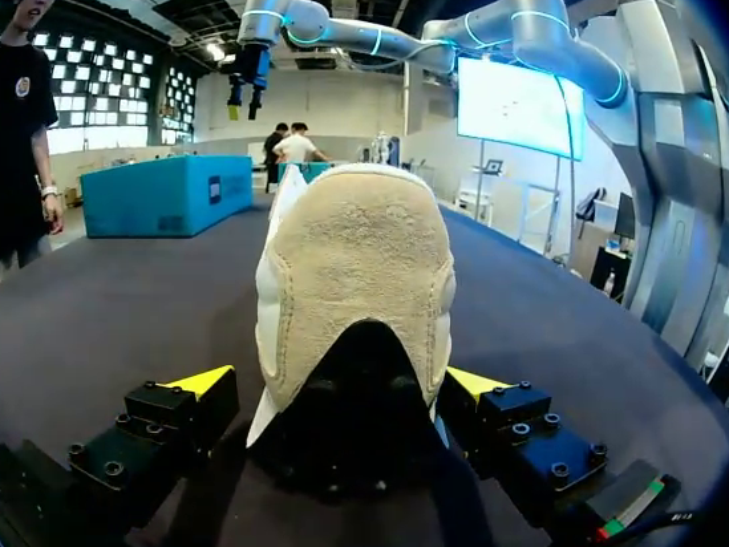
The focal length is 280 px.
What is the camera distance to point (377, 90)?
5862 millimetres

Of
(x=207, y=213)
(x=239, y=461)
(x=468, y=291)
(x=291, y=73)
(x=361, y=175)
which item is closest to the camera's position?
(x=361, y=175)

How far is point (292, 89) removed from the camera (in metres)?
5.732

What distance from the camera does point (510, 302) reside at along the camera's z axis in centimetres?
27.5

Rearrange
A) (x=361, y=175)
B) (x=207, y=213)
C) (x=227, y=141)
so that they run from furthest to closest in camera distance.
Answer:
(x=227, y=141), (x=207, y=213), (x=361, y=175)

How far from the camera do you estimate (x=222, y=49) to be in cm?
425.2

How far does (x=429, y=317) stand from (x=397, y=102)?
7.259 meters

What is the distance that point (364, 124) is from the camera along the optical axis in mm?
6174

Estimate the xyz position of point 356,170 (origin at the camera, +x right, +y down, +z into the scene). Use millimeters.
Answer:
(-2, -28, 74)

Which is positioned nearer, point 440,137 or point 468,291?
point 468,291

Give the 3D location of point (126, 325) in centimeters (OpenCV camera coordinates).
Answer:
(-19.3, 4.6, 16.7)

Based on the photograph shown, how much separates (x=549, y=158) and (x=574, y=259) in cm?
130.9

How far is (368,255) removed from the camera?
2.92 inches

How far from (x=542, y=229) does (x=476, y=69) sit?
2204mm

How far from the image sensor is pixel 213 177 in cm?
46.2

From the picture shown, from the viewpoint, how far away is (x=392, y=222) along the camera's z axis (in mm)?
75

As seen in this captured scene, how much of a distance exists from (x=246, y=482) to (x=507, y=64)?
7.867 feet

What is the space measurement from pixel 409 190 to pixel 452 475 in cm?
11.6

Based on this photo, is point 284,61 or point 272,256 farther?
point 284,61

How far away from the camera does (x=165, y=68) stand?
4.090 meters

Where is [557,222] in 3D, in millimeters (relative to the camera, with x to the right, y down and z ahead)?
(2396, -600, 2837)

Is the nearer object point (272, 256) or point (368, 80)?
point (272, 256)

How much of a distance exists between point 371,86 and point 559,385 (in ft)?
24.055
